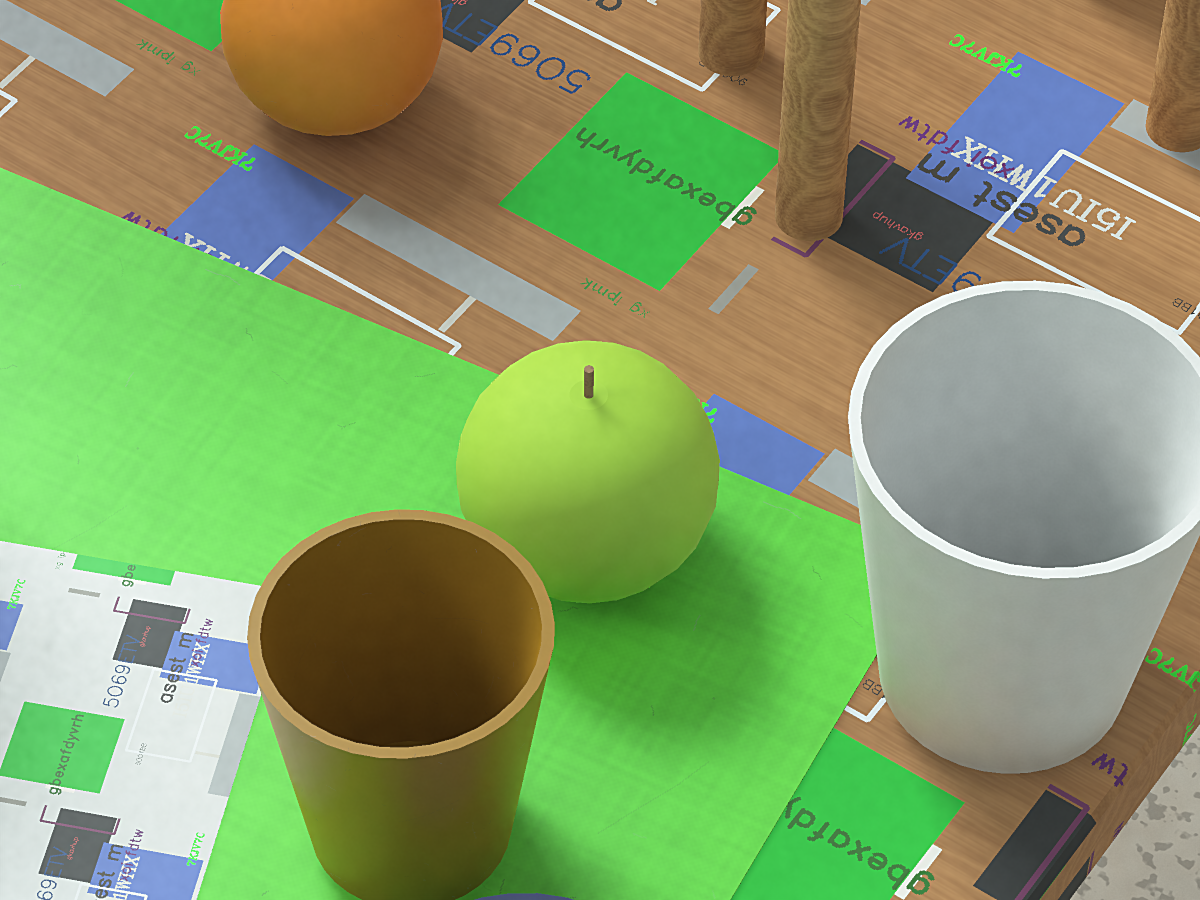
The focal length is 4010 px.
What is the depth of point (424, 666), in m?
0.997
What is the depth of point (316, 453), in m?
1.079
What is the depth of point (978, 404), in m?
1.008
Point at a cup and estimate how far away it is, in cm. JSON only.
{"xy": [404, 676], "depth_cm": 100.0}
